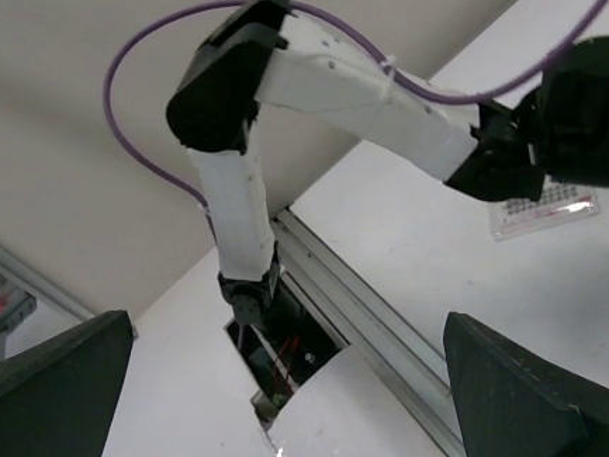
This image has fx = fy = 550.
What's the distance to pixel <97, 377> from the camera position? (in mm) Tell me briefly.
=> Roughly 126 mm from the viewpoint.
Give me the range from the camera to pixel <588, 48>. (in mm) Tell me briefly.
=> Looks like 415 mm.
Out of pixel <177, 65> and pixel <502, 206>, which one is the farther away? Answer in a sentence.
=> I'd go with pixel <177, 65>.
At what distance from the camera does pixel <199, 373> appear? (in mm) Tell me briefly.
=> Close to 806 mm.
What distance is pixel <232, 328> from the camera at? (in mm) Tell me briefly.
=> Approximately 829 mm.
